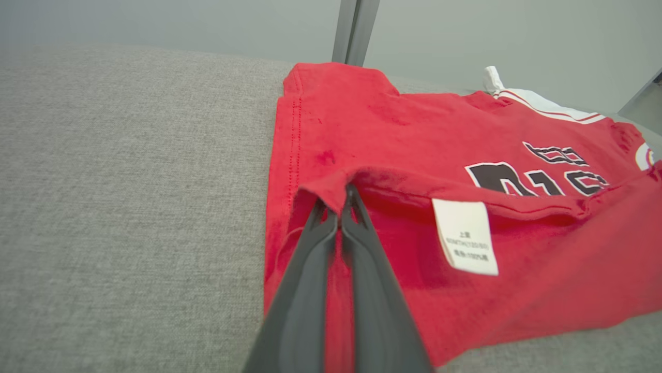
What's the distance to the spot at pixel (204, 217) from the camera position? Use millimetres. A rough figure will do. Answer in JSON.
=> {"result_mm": 128}
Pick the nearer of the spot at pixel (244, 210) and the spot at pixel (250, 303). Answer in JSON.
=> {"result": "spot at pixel (250, 303)"}
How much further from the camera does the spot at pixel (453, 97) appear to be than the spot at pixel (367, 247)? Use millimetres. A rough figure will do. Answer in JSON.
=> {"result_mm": 189}
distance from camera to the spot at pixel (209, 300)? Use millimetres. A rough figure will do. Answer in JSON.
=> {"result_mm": 103}
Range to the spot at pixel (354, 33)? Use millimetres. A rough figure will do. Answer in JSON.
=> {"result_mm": 554}
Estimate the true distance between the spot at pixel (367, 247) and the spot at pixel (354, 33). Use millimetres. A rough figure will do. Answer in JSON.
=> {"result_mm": 590}
